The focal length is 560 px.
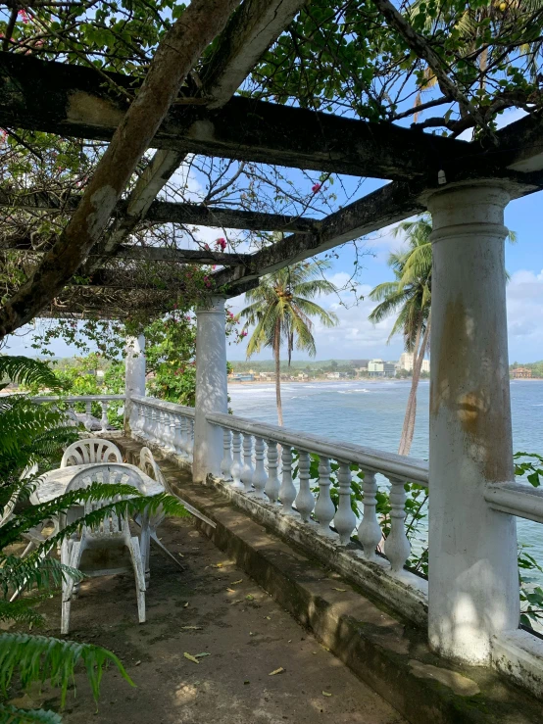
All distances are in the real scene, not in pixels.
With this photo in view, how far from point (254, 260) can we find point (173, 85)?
12.1 ft

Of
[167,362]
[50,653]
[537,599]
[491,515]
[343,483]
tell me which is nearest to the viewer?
[50,653]

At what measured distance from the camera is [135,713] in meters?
2.54

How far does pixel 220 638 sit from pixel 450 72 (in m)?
3.16

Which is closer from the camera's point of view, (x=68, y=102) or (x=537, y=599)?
(x=68, y=102)

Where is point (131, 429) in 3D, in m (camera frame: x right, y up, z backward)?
(-2.72, -1.32, -10.93)

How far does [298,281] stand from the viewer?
2453cm

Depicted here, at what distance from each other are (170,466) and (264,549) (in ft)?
13.2

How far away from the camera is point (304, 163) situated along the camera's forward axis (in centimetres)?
259

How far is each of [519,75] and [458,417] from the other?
1.45 m

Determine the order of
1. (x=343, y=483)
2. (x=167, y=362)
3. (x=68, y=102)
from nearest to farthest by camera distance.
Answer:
(x=68, y=102)
(x=343, y=483)
(x=167, y=362)

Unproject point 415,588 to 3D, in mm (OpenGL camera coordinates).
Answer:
(768, -1212, -3002)

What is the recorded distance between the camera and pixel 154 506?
2254 millimetres

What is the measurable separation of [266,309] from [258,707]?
26.6 m

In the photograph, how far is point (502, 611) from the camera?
2473 mm

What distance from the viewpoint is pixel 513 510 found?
7.79ft

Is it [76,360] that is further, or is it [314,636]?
[76,360]

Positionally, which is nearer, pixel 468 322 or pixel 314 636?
pixel 468 322

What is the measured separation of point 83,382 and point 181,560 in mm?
10209

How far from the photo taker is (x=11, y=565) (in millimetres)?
2467

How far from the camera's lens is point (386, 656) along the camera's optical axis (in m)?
2.58

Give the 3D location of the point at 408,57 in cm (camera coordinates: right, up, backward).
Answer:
(61, 136, -251)

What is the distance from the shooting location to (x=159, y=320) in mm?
8109
